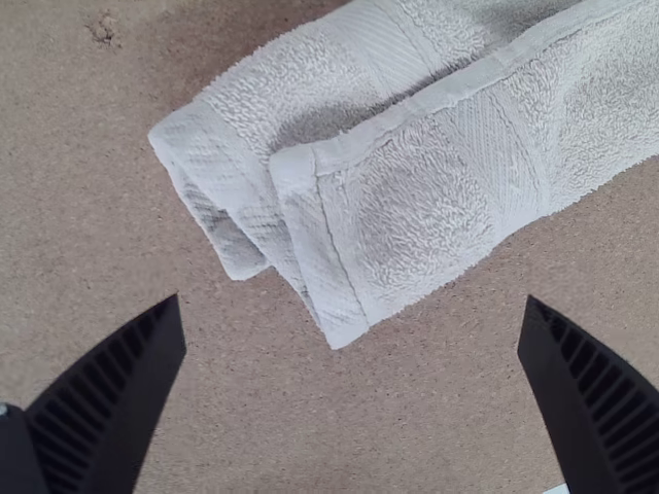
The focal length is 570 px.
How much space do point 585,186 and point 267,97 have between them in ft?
0.390

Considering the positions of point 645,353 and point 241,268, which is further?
point 645,353

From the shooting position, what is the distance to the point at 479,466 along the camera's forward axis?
0.232 metres

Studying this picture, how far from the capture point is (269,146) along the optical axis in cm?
16.2

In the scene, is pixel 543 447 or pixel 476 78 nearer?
pixel 476 78

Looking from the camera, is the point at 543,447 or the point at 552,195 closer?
the point at 552,195

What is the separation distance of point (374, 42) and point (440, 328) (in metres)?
0.110

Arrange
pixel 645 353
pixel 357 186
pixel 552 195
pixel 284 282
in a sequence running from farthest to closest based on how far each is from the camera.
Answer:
pixel 645 353, pixel 284 282, pixel 552 195, pixel 357 186

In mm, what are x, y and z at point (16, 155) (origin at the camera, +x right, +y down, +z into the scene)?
(-138, -42, 189)

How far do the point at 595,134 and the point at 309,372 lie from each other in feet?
0.459

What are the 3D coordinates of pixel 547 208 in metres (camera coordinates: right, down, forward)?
(0.067, -0.017, 0.188)

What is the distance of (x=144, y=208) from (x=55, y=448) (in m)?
0.135

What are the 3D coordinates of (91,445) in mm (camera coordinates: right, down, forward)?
(-46, 33, 85)

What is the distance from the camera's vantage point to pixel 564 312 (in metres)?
0.221

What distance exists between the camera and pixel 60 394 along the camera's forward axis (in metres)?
0.084

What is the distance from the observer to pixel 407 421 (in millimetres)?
224

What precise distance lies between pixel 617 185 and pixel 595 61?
6.3 centimetres

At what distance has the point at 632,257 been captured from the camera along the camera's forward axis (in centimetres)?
21.9

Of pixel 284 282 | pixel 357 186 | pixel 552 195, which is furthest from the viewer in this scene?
pixel 284 282

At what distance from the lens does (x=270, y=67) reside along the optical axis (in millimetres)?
160

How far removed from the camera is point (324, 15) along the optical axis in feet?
0.629

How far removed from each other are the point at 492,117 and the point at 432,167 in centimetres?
2.5

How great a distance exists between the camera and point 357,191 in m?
0.159
